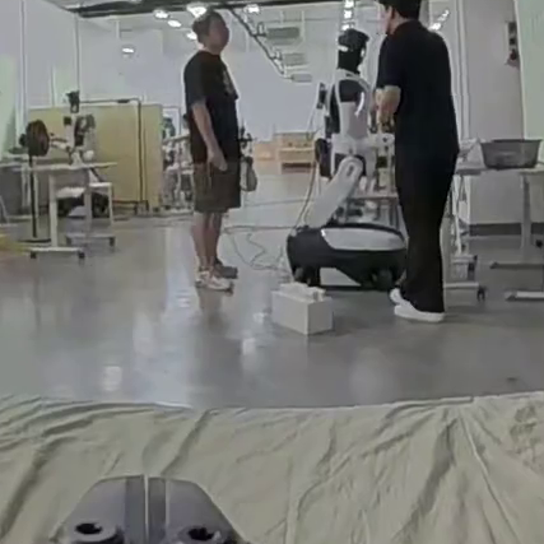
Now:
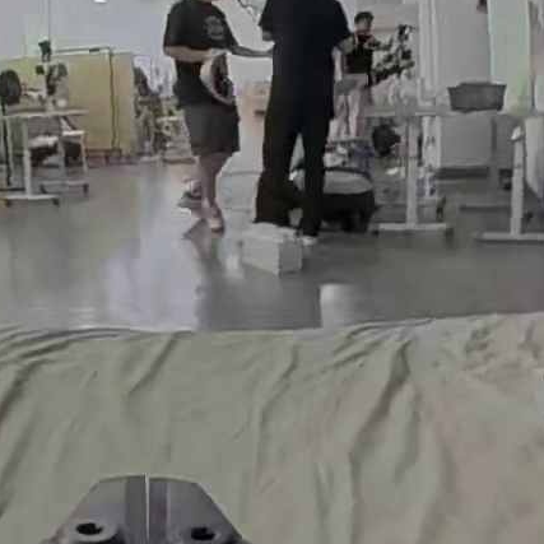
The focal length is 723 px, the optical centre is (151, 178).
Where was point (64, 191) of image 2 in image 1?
[90, 244]
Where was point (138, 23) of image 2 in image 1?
[166, 74]
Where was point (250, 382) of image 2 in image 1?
[286, 468]
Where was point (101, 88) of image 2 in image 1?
[129, 140]
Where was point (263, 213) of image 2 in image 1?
[292, 270]
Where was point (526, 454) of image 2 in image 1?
out of view
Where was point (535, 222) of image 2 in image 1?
out of view
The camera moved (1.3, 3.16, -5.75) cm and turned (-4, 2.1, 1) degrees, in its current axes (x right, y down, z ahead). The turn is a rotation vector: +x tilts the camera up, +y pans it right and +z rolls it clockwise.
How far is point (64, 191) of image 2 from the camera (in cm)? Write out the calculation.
Same point in image 1: (90, 244)
Lens distortion: small
Corrected for the turn = (90, 244) rotated by (4, -2.1, -1) degrees = (64, 195)
Shift in y = 195 - 191 = 4 px, too small to triangulate
Depth ~ 641.0 cm
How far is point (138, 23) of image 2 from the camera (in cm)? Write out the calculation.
Same point in image 1: (166, 74)
Lens distortion: small
Corrected for the turn = (166, 74) rotated by (4, -2.1, -1) degrees = (137, 22)
Shift in x = 137 - 138 = -1 px, too small to triangulate
Depth ~ 800.3 cm
